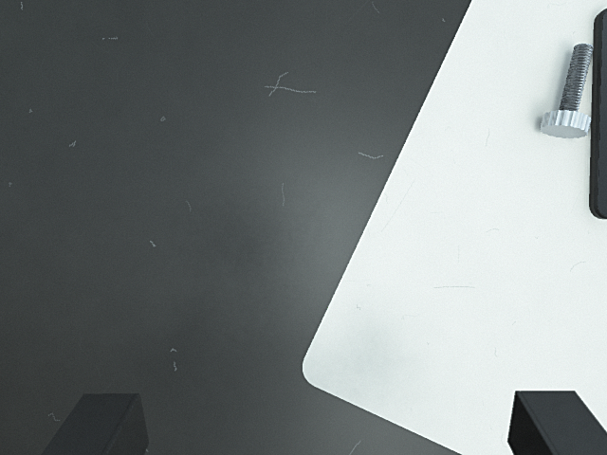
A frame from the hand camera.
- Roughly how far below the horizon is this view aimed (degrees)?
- About 89°.
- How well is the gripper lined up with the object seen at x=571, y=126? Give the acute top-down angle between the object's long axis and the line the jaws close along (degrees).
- About 75°.
